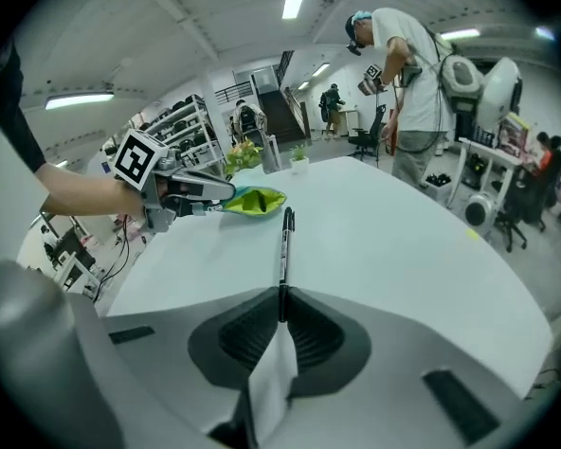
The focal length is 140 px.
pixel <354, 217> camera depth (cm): 23.5
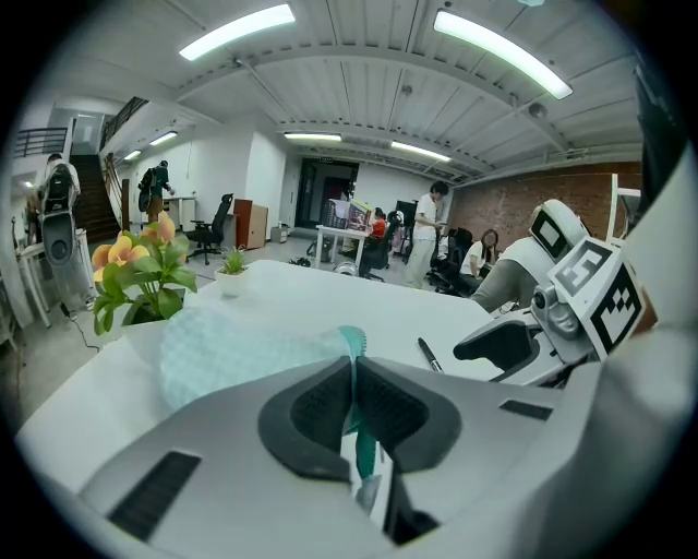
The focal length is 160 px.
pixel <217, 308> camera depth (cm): 22.7
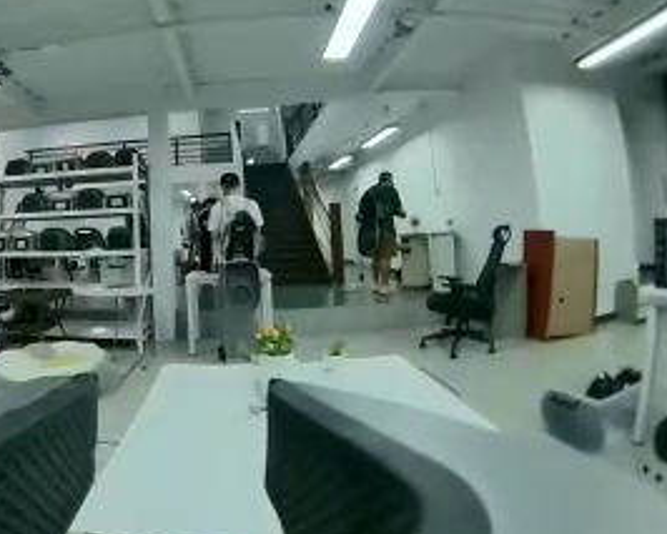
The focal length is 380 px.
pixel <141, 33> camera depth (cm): 245.6
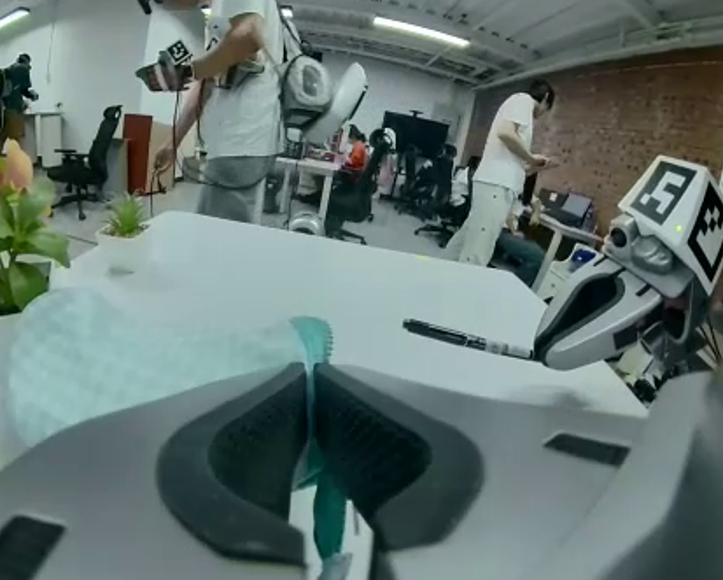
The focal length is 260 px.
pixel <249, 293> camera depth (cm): 27.4
